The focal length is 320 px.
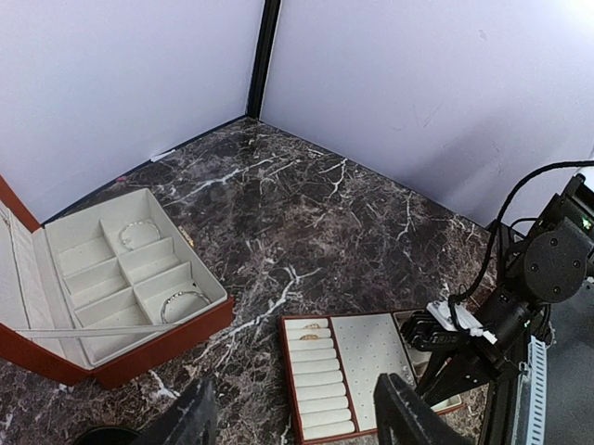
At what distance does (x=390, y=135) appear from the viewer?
73.9 cm

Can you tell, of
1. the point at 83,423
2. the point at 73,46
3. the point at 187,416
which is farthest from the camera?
the point at 73,46

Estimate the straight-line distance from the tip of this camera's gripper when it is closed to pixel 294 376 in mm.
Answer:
253

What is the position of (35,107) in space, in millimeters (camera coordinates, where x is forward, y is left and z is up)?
(340, 370, 171)

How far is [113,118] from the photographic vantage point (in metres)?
0.489

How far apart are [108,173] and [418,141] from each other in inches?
26.98

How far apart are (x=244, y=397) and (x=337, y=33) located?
2.478 ft

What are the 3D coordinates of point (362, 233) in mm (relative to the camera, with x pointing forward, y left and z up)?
(552, -129, -16)

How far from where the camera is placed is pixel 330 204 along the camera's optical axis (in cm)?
59.5

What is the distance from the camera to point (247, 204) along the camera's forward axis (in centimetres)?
55.0

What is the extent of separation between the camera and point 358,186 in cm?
66.4

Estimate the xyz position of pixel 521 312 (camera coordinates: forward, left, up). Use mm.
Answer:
(244, -225, -86)

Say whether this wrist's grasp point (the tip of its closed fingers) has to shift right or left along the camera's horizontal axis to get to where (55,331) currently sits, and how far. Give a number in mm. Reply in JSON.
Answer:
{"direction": "left", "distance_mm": 200}

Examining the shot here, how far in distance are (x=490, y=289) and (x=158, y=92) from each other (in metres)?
0.738

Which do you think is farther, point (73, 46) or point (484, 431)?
point (73, 46)

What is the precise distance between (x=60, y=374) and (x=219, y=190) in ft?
1.354

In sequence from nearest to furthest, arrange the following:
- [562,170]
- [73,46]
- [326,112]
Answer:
[73,46] → [562,170] → [326,112]

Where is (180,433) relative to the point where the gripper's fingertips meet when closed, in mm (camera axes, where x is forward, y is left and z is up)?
(-33, 28, 6)

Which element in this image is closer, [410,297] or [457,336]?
[457,336]

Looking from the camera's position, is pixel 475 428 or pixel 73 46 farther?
pixel 73 46

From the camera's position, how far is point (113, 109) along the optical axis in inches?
18.95

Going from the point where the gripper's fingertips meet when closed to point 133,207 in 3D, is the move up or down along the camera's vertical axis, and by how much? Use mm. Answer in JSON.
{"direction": "up", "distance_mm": 79}

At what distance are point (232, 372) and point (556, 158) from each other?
2.529 ft

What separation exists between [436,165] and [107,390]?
2.557 feet

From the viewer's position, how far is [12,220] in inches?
11.09

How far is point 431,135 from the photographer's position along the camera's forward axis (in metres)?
0.684

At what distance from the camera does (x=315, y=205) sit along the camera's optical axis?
58.4 centimetres
